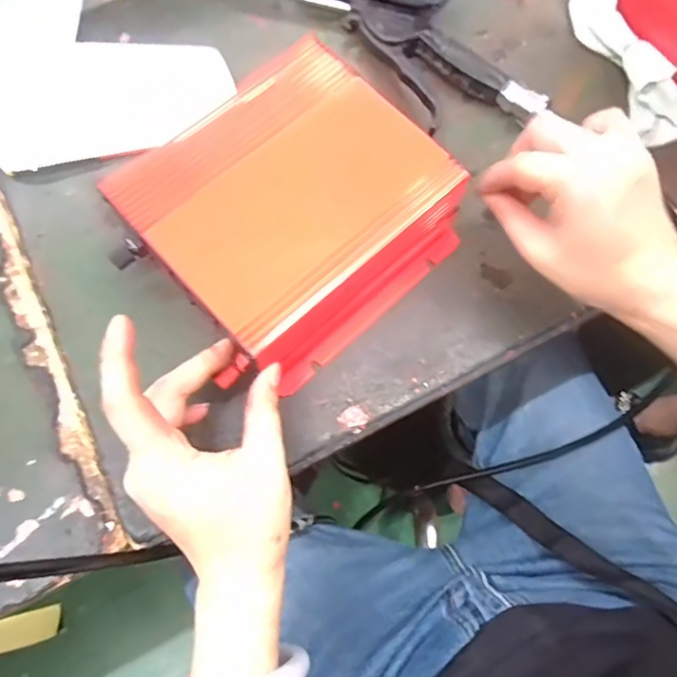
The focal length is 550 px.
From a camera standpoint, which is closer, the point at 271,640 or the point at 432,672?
the point at 271,640

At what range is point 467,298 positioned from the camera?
0.376 meters

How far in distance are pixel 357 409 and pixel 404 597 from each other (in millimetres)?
217

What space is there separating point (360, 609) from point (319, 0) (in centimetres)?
49.6

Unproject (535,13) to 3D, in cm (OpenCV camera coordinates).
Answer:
(16.0, -26.4, 44.4)

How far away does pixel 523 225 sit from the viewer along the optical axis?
12.80 inches

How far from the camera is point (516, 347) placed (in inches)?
14.43

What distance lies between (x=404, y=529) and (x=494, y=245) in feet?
2.424

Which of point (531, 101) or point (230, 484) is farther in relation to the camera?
point (531, 101)

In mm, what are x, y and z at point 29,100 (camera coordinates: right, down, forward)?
(-222, -170, 392)

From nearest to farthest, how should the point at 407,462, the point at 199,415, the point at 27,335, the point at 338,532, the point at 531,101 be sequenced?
the point at 199,415
the point at 27,335
the point at 531,101
the point at 338,532
the point at 407,462

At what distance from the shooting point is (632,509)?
488 mm

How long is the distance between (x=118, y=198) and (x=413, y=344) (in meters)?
0.201

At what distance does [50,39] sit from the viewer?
39.5 cm

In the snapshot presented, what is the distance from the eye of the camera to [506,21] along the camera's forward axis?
1.463 feet

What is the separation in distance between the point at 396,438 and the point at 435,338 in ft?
2.336

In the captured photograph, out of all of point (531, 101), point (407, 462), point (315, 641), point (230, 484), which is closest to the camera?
point (230, 484)

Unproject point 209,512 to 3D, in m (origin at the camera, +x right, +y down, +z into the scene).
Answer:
(-0.065, 0.088, 0.275)

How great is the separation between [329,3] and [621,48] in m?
0.220

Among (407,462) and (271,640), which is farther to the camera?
(407,462)

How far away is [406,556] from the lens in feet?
1.604

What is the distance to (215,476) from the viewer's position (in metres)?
0.276

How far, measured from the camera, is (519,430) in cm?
55.8
